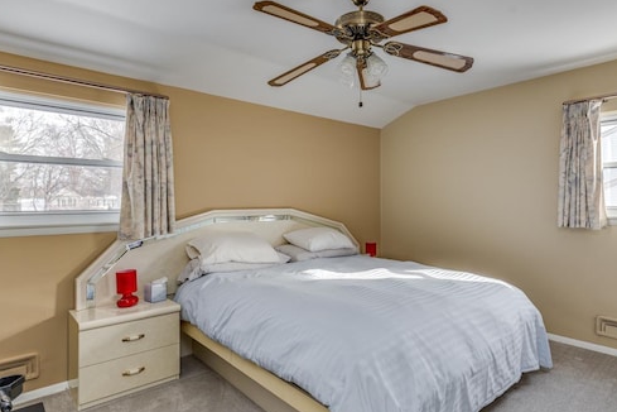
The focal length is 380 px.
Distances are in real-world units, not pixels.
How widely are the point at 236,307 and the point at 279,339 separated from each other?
54 centimetres

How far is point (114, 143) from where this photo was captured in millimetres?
3254

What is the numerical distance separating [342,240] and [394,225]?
1.20 metres

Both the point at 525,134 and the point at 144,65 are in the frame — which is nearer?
the point at 144,65

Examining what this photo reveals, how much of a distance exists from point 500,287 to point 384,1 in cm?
209

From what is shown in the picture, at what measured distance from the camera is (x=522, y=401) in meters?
2.44

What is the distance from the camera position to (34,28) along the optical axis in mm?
2562

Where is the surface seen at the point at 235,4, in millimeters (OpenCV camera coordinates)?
(-446, -1242, 2382)

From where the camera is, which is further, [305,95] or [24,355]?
[305,95]

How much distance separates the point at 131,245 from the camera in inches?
123

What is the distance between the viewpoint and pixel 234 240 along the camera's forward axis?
3395 mm

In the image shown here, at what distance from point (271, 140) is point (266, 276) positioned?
166cm

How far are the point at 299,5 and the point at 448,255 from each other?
318 centimetres

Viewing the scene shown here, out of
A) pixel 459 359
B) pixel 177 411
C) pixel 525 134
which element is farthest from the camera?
pixel 525 134

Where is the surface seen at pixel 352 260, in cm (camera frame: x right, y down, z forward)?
(44, 54, 375)

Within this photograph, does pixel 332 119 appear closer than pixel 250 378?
No

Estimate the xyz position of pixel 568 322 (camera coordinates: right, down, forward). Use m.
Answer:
(2.42, 1.09, 3.42)

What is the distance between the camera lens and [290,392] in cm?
200

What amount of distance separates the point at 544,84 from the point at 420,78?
45.9 inches

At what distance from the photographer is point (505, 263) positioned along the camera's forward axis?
3.86 metres

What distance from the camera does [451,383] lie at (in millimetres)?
1896

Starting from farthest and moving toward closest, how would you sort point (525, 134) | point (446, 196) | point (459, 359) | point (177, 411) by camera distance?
point (446, 196)
point (525, 134)
point (177, 411)
point (459, 359)

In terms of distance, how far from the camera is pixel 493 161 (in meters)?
3.94
